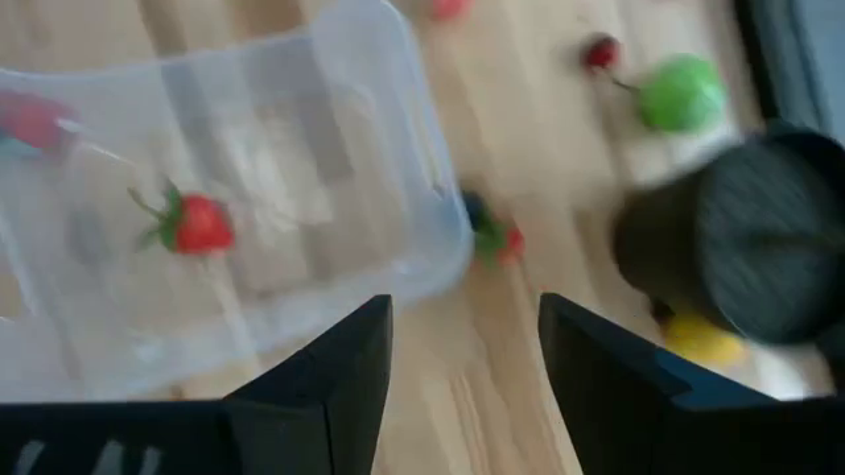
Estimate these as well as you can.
(1) If the image were flipped left-to-right, on which side of the strawberry located at <192, 230> would the red cherry located at <602, 50> be, left or right?
Solution: left
(2) Trimming the picture from its left side, which would disappear sooner: the strawberry located at <192, 230> or the green round fruit located at <681, 91>?
Solution: the strawberry
(3) Where should a robot be, right or left of the black plant pot located at <664, 243>, to pull it away from the side edge of the picture it's nearest?
Solution: left
